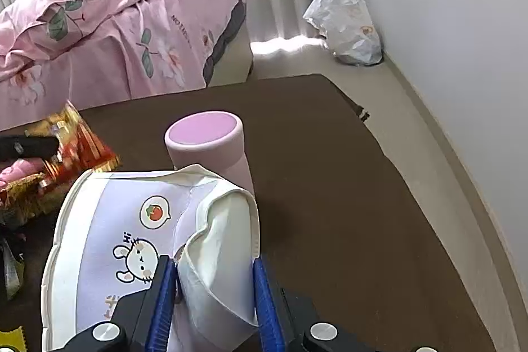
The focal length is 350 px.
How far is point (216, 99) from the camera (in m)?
0.413
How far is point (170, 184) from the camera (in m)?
0.140
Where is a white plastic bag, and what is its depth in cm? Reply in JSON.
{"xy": [345, 24], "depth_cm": 148.1}
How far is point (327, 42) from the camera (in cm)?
158.2
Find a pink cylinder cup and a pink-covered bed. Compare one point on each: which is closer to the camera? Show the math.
Pink cylinder cup: at (207, 145), depth ≈ 19.5 cm
Pink-covered bed: at (112, 38), depth ≈ 52.0 cm
Depths: 19.5 < 52.0
Closer: pink cylinder cup
